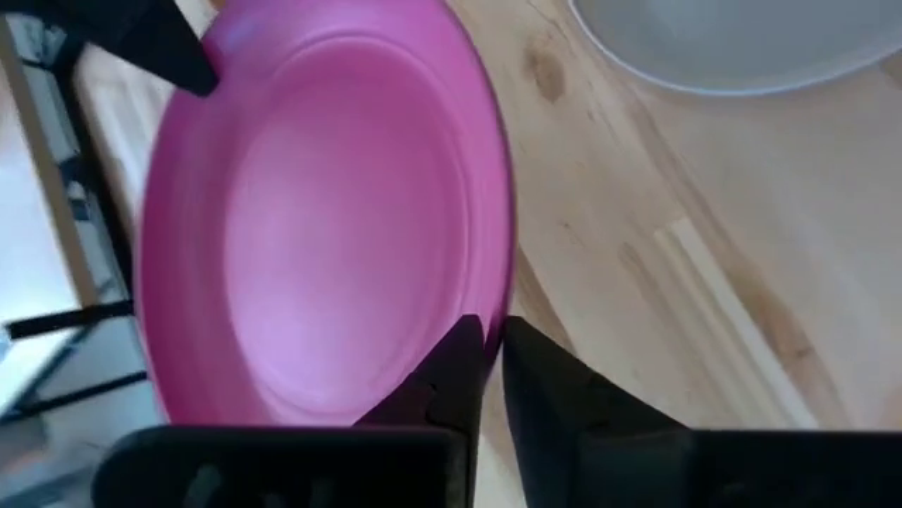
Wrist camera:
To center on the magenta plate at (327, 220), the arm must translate left.
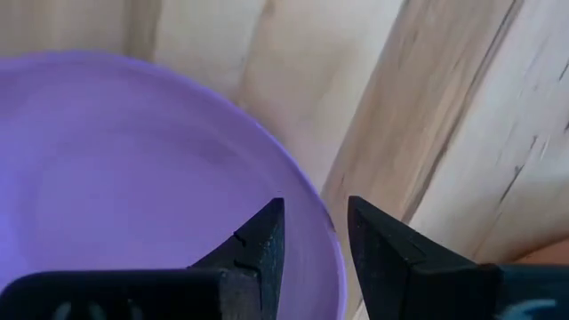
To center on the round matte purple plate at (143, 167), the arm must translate left.
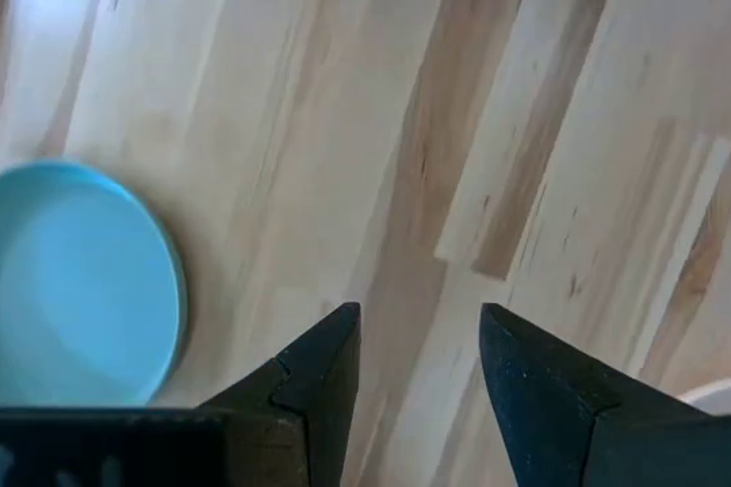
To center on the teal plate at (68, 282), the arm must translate left.
